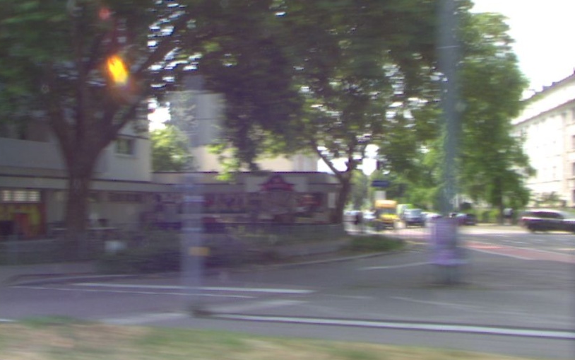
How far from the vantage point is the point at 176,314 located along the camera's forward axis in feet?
34.3

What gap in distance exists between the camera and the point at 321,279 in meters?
17.4

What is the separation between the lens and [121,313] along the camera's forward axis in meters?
10.7

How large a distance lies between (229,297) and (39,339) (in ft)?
18.0

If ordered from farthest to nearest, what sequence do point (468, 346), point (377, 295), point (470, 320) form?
point (377, 295), point (470, 320), point (468, 346)

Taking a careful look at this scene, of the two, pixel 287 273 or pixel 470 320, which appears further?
pixel 287 273

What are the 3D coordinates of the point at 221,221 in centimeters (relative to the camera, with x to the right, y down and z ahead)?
(-473, 284, 4846)

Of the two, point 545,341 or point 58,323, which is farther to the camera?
point 58,323

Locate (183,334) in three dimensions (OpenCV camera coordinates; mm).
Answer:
(-1256, 1770, 8118)

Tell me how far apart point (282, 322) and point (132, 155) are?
39084mm

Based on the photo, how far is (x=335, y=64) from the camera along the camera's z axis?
21.2m

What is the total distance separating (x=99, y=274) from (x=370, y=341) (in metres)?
11.1

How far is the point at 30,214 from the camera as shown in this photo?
1464 inches

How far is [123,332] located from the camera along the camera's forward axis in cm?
853

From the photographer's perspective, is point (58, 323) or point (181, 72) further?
point (181, 72)

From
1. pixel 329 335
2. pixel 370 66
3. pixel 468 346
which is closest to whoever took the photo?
pixel 468 346

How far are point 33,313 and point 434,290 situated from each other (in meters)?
7.13

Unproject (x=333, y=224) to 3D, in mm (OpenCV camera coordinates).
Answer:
(2939, 2869, 46894)

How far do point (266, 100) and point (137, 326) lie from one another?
1522 centimetres

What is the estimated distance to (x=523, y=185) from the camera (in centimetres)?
8168

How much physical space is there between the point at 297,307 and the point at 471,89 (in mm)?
34763

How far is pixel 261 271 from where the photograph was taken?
20542mm

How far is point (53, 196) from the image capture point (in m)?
39.0
